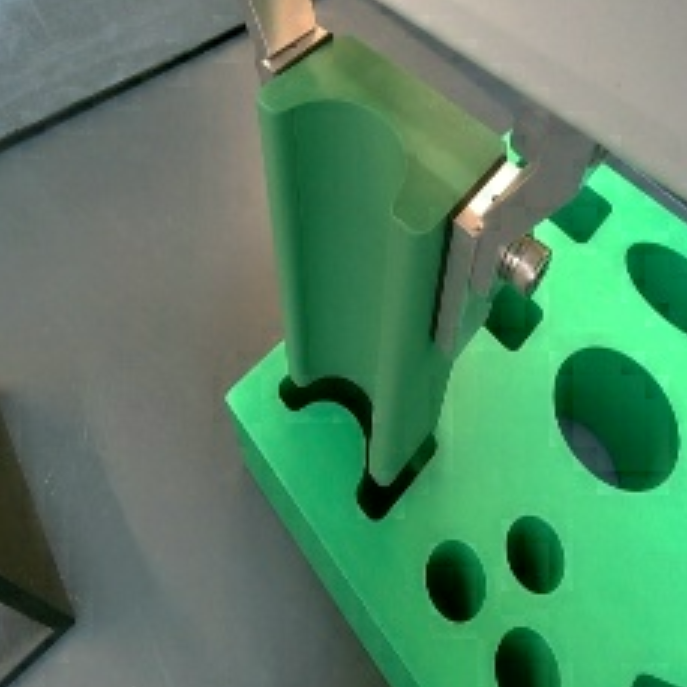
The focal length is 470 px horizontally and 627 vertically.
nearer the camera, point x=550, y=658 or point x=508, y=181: point x=508, y=181
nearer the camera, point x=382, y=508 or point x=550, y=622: point x=550, y=622
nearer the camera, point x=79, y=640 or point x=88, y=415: point x=79, y=640
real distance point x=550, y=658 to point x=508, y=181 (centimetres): 13
